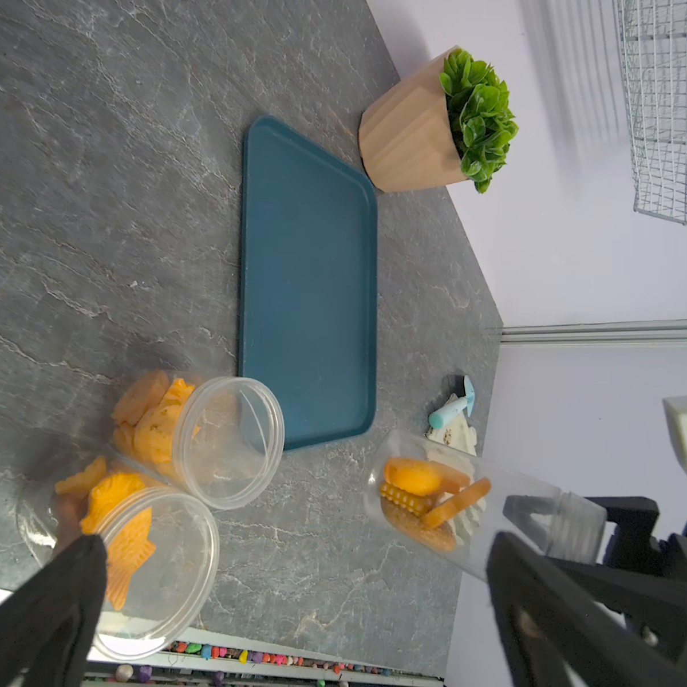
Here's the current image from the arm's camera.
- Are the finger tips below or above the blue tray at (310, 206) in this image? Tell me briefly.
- In the image, the finger tips are below the blue tray at (310, 206).
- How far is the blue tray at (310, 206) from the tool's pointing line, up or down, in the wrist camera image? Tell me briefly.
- Should be 1.9 cm up.
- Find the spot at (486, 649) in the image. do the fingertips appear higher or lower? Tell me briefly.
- The fingertips are higher in the image.
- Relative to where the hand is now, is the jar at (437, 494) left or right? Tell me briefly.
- Confirmed: right.
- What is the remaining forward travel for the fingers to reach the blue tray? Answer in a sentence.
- That'd be 37.3 cm.
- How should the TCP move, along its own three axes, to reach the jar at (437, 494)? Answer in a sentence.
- Shift 8.9 cm right, 9.1 cm down and 10.2 cm forward.
